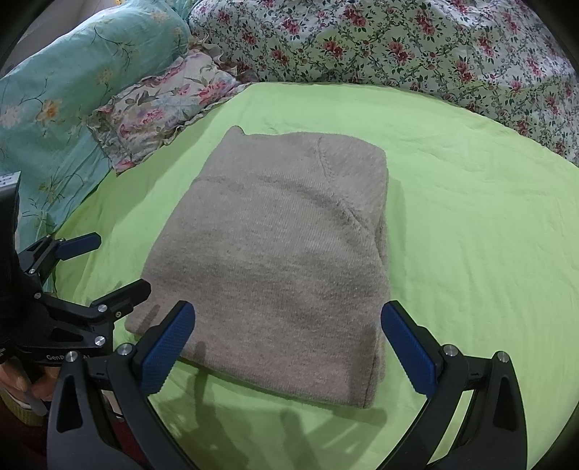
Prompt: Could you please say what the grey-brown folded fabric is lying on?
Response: The grey-brown folded fabric is lying on a light green sheet.

Prompt: Give me the depth of the grey-brown knitted garment at (282, 260).
Response: 0.165 metres.

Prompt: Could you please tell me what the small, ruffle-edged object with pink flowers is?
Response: A small floral pillow

Prompt: Ranking pixel (473, 272) and the floral frilled pillow at (162, 109) by distance from the camera, which comes out farther?
Response: The floral frilled pillow at (162, 109).

Prompt: Find the distance between the green sheet at (478, 224) and the camera.
Response: 0.190 metres.

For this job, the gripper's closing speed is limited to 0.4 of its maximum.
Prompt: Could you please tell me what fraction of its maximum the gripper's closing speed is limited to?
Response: The gripper's closing speed is limited to 0.4 of its maximum.

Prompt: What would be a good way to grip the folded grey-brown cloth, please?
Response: Gently pinch a folded edge

